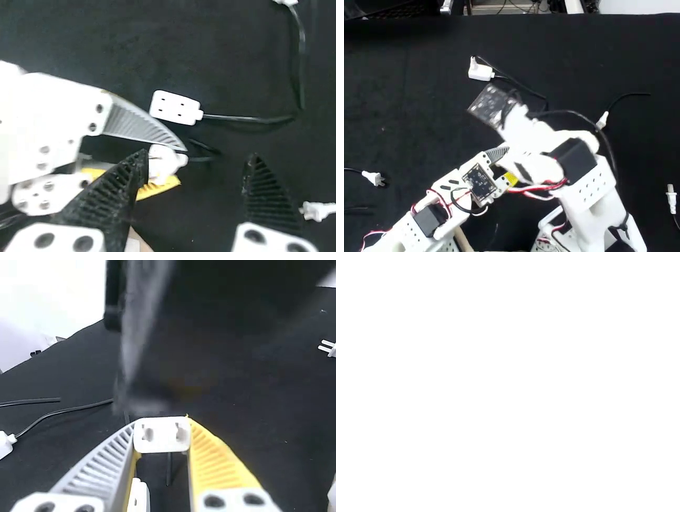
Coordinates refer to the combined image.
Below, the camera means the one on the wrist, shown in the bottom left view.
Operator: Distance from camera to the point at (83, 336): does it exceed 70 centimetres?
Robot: no
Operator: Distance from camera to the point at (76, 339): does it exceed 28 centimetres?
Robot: yes
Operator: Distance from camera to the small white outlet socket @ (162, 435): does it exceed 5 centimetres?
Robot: yes
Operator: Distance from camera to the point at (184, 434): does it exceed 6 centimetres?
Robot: yes
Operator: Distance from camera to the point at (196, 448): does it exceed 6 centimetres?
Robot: yes
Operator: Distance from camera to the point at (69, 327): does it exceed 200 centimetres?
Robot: no
